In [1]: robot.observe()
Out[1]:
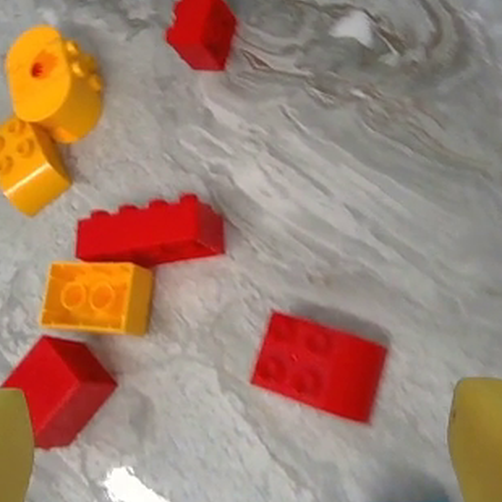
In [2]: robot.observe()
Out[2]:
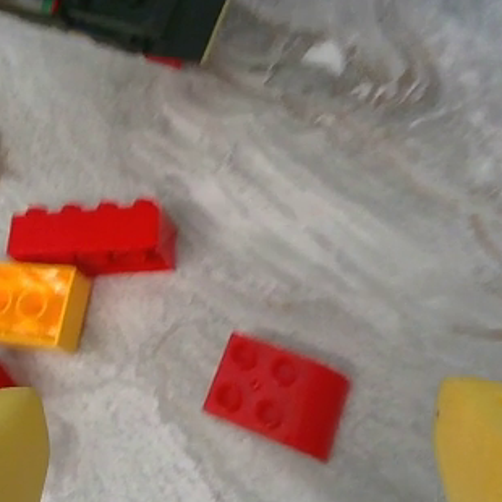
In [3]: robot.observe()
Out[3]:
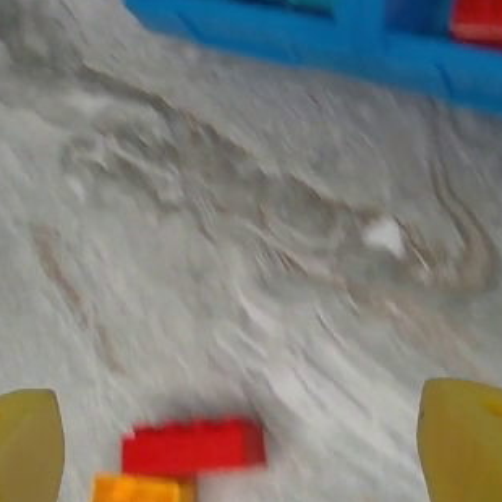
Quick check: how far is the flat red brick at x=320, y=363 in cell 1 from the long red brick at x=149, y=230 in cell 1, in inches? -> about 3.7 inches
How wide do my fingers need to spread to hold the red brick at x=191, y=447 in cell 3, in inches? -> about 1.0 inches
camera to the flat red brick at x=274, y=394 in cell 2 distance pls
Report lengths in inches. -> about 9.0 inches
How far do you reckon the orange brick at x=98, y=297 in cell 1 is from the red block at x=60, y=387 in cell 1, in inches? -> about 1.7 inches
